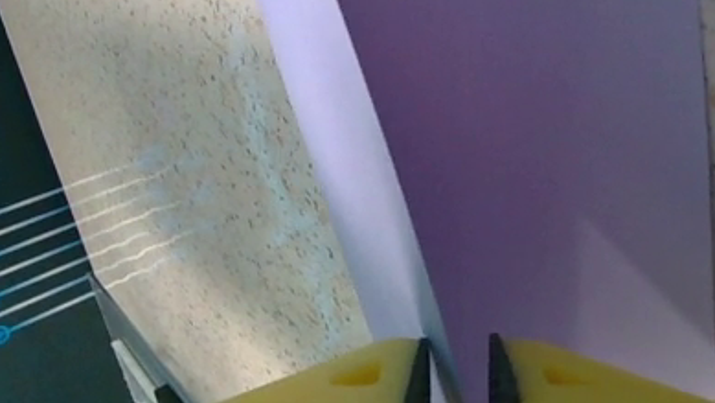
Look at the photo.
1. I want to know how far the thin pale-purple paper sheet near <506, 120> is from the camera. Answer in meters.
Maybe 0.104 meters.
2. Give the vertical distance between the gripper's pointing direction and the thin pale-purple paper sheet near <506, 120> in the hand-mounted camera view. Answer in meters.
A correction of 0.024 meters up.
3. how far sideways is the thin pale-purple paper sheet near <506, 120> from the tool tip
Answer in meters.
Around 0.007 meters to the right.
